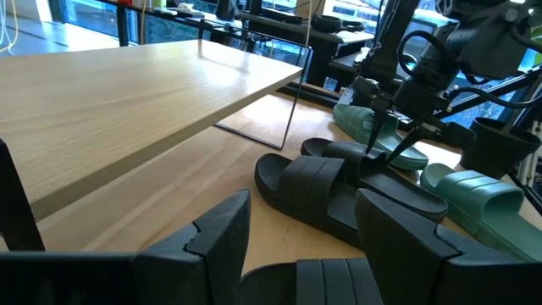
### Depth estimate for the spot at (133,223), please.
297 mm

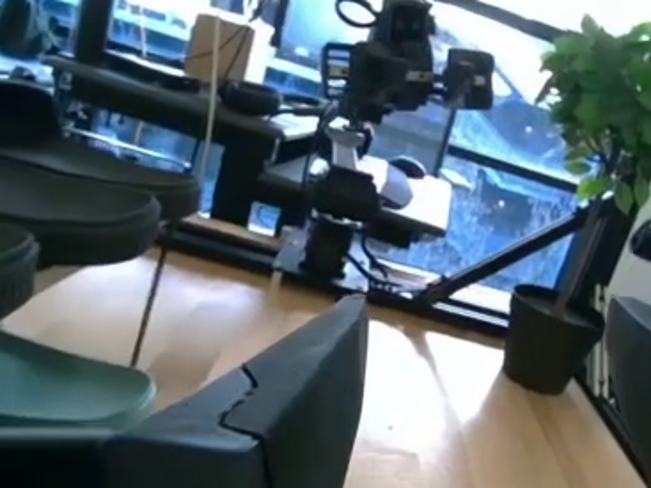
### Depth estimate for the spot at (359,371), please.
96 mm

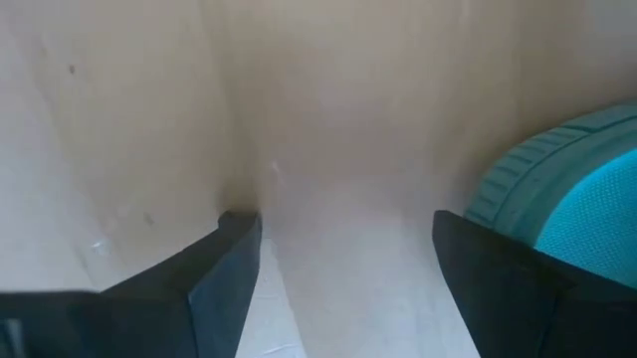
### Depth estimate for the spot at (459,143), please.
108 mm

